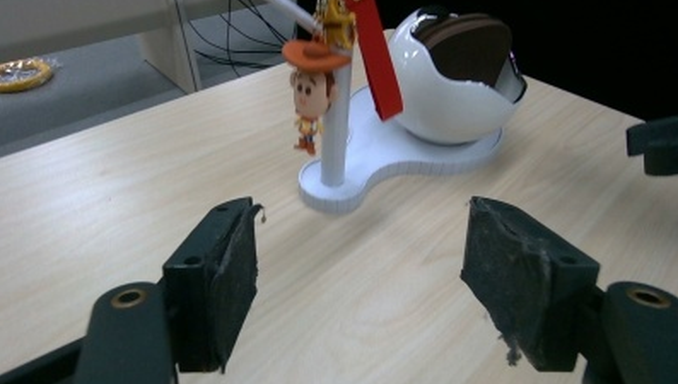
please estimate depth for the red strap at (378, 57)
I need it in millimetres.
238

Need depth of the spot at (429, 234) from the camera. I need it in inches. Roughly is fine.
12

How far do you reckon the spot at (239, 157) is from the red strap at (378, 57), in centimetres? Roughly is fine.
18

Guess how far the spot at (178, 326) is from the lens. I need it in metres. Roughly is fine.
0.07

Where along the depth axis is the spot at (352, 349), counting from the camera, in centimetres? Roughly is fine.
23

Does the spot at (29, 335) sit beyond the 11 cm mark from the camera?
yep

